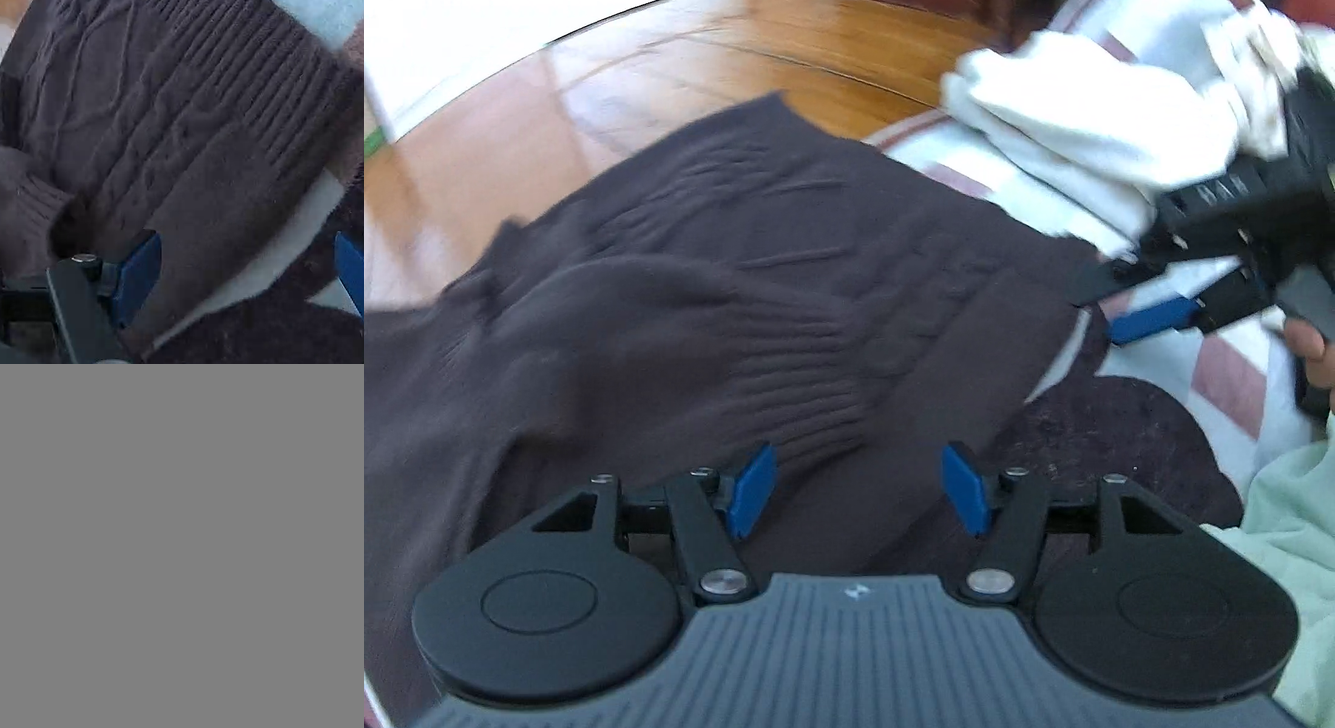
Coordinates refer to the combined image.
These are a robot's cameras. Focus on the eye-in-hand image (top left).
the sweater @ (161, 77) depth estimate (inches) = 10.2
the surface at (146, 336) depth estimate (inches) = 9.4
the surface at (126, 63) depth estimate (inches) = 11.4
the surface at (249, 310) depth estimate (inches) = 7.9
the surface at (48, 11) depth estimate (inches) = 16.2
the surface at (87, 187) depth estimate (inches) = 11.9
